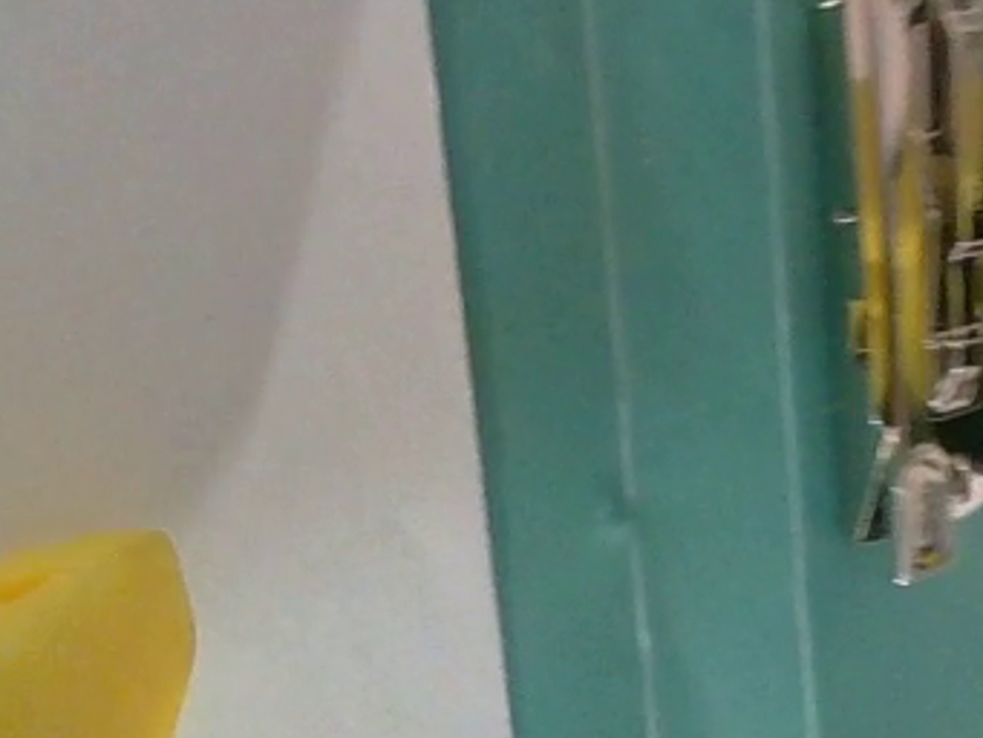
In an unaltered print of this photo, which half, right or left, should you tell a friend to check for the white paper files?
left
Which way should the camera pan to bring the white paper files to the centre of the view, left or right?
left
